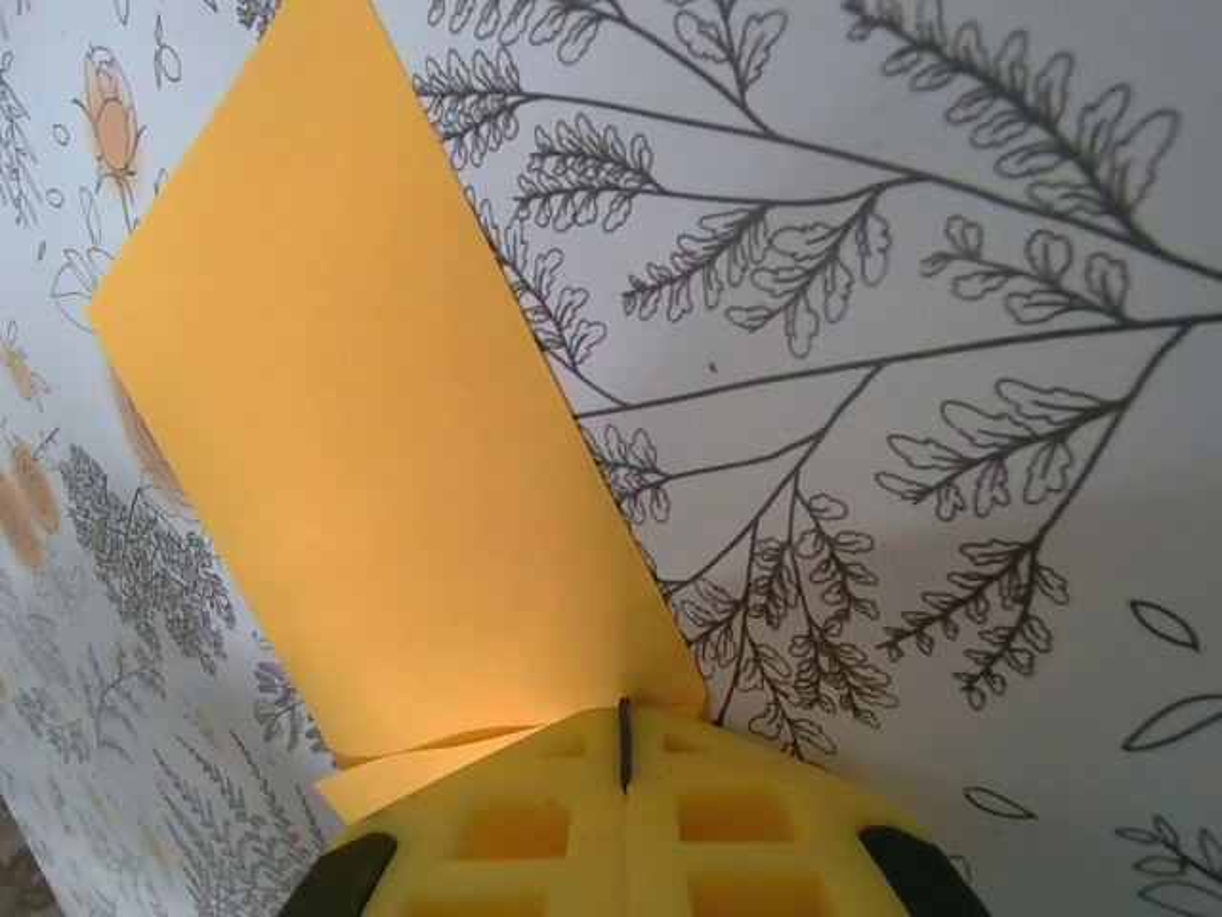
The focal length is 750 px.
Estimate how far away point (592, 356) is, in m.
0.079
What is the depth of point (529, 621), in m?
0.098
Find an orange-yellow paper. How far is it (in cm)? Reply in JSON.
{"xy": [308, 319], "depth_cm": 10.7}
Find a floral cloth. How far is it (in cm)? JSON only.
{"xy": [863, 268], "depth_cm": 6.0}
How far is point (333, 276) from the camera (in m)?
0.100
